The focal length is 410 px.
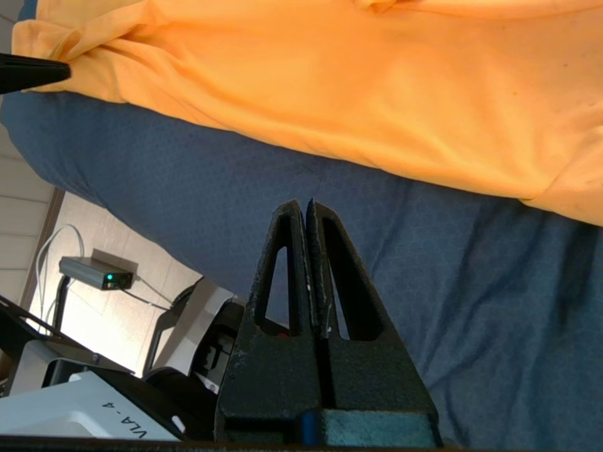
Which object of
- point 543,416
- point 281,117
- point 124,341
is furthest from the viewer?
point 124,341

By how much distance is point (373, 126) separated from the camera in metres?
0.254

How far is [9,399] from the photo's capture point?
0.332 meters

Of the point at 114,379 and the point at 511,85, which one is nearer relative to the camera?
the point at 511,85

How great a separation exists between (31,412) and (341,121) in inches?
13.93

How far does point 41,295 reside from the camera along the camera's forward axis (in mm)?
1367

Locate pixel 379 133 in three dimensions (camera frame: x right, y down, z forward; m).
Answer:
(0.046, -0.057, 0.251)

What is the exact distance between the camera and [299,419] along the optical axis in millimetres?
70

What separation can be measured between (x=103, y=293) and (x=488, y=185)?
49.13 inches

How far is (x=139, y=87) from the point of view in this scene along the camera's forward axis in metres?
0.355

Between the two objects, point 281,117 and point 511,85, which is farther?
point 281,117

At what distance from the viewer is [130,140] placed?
1.231 ft

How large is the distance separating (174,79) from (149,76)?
0.031m

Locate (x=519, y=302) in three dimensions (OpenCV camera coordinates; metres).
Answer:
(0.111, 0.039, 0.216)

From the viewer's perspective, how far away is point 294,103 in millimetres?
284

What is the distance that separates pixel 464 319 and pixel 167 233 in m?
0.267

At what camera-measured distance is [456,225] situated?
0.762ft

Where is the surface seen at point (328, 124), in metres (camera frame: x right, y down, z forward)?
(0.016, -0.067, 0.270)

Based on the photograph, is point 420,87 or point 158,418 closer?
point 420,87

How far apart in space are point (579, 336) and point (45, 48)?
0.532 metres

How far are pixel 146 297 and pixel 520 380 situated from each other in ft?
3.509

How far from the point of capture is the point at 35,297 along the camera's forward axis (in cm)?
138.4

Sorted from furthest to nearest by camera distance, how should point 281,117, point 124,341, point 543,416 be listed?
point 124,341, point 281,117, point 543,416
